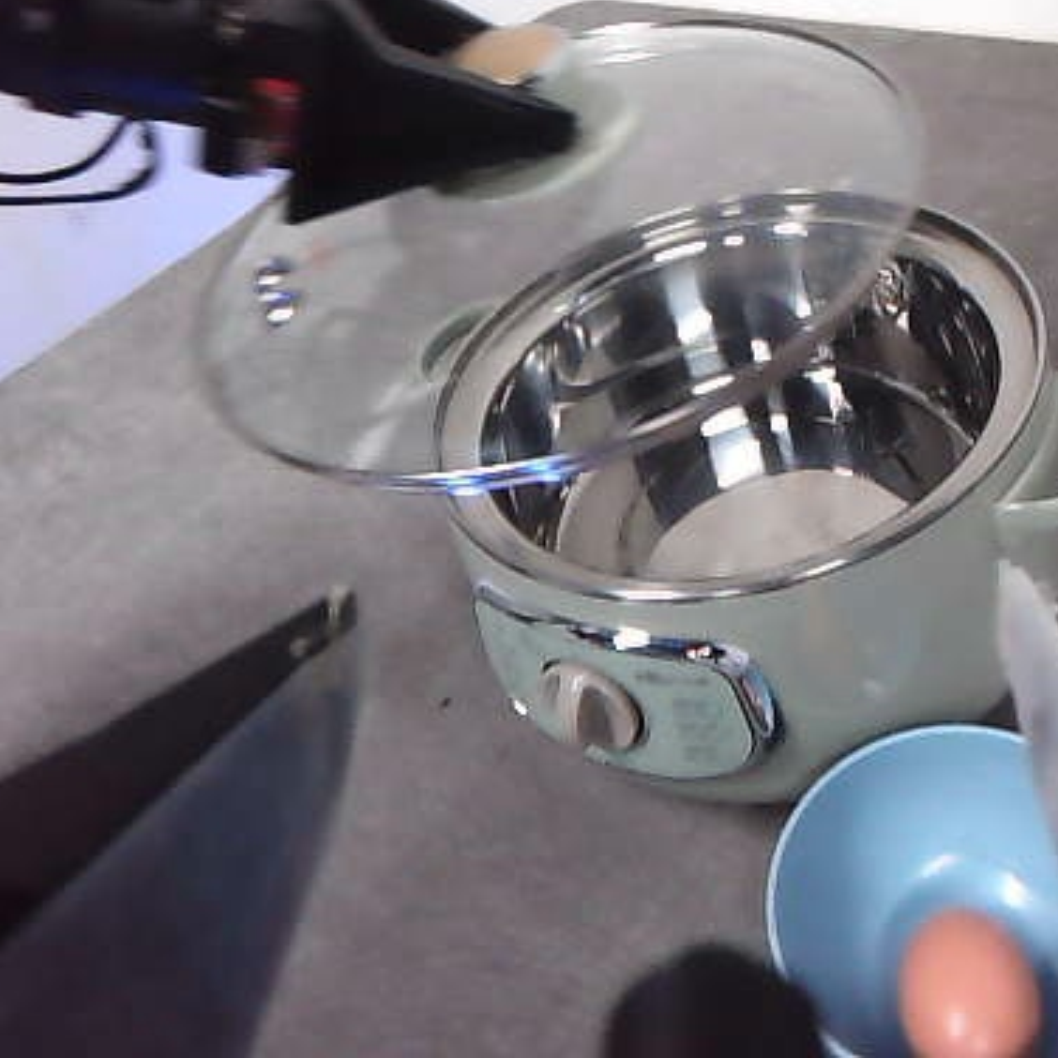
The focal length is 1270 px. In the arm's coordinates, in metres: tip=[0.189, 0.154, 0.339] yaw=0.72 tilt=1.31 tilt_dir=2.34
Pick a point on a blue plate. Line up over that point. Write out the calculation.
Blue plate: at (856, 904)
Where the gripper would land: below the image
Offset right in the image ≈ 0.005 m
Offset up in the image ≈ 0.148 m
Image right, in the arm's axes = (cos(yaw), sin(yaw)) = (cos(0.72), sin(0.72)) = (0.752, 0.659)
Image up, in the arm's axes = (-sin(yaw), cos(yaw)) = (-0.659, 0.752)
Move = offset right * image right + offset up * image up = 0.005 * (0.752, 0.659) + 0.148 * (-0.659, 0.752) = (-0.094, 0.115) m
Target = tip + move = (0.189, 0.154) + (-0.094, 0.115) = (0.095, 0.269) m
Distance to move = sqrt((-0.094)^2 + 0.115^2) = 0.149 m
Lined up before the move (within 0.02 m)? 0.149 >= 0.02, so no
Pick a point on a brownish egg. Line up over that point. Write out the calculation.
Brownish egg: at (974, 983)
Where the gripper would land: below the image
Offset right in the image ≈ 0.038 m
Offset up in the image ≈ 0.108 m
Image right, in the arm's axes = (cos(yaw), sin(yaw)) = (cos(0.72), sin(0.72)) = (0.752, 0.659)
Image up, in the arm's axes = (-sin(yaw), cos(yaw)) = (-0.659, 0.752)
Move = offset right * image right + offset up * image up = 0.038 * (0.752, 0.659) + 0.108 * (-0.659, 0.752) = (-0.043, 0.106) m
Target = tip + move = (0.189, 0.154) + (-0.043, 0.106) = (0.146, 0.260) m
Distance to move = sqrt((-0.043)^2 + 0.106^2) = 0.114 m
Lined up before the move (within 0.02 m)? 0.114 >= 0.02, so no
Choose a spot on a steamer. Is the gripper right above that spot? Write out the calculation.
Steamer: at (884, 603)
Where the gripper would land: below the image
Offset right in the image ≈ 0.027 m
Offset up in the image ≈ 0.192 m
Image right, in the arm's axes = (cos(yaw), sin(yaw)) = (cos(0.72), sin(0.72)) = (0.752, 0.659)
Image up, in the arm's axes = (-sin(yaw), cos(yaw)) = (-0.659, 0.752)
Move = offset right * image right + offset up * image up = 0.027 * (0.752, 0.659) + 0.192 * (-0.659, 0.752) = (-0.106, 0.162) m
Target = tip + move = (0.189, 0.154) + (-0.106, 0.162) = (0.083, 0.316) m
Distance to move = sqrt((-0.106)^2 + 0.162^2) = 0.194 m
Lined up (within 0.02 m)? 0.194 >= 0.02, so no
